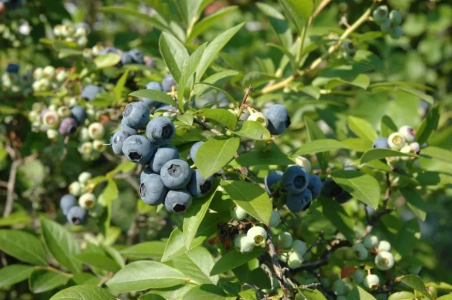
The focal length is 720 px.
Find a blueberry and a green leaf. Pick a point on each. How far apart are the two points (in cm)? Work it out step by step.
Blueberry: pixel (138, 149), depth ≈ 35.4 cm
Green leaf: pixel (145, 277), depth ≈ 41.6 cm
Gap in the image plane ≈ 7.4 cm
Depth gap = 41.6 - 35.4 = 6.2 cm
Distance = √(gap in the image plane² + depth gap²) = √(7.4² + 6.2²) = 9.7 cm
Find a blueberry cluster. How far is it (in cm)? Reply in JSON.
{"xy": [159, 159], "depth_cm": 35.5}
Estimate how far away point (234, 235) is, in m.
0.388
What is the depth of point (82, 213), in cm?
50.1
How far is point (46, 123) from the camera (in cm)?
51.8
